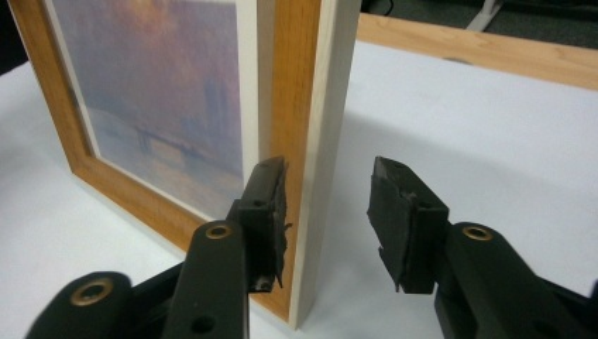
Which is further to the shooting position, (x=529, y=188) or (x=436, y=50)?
(x=436, y=50)

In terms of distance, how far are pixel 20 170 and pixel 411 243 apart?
1.275 ft

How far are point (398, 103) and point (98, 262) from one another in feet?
0.92

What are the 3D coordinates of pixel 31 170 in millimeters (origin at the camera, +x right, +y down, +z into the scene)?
(-268, 1, 306)

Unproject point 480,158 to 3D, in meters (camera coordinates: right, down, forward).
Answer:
(0.139, -0.008, 0.233)

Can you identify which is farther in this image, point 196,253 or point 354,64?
point 354,64

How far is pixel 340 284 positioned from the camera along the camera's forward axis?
192 millimetres

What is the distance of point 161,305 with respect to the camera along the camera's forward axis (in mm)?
63

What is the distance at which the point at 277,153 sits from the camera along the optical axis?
109mm

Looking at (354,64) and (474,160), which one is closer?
(474,160)

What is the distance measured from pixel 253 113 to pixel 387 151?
0.17 metres

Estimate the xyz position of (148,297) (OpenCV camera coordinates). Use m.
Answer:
(-0.030, 0.026, 0.062)

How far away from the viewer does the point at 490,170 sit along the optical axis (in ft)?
0.74

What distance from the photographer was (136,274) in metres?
0.22

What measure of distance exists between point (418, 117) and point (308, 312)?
0.18 m

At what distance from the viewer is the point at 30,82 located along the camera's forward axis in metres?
0.42

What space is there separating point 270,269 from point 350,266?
0.13 meters

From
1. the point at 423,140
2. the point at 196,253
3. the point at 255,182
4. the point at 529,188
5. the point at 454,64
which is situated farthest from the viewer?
the point at 454,64

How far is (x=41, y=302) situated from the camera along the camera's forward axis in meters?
0.21

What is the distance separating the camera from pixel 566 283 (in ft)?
0.57

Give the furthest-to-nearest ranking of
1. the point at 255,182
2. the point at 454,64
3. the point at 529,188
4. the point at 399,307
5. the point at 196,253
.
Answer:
the point at 454,64 → the point at 529,188 → the point at 399,307 → the point at 255,182 → the point at 196,253

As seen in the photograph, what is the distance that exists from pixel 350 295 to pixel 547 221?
5.37 inches

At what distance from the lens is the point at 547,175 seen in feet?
0.70
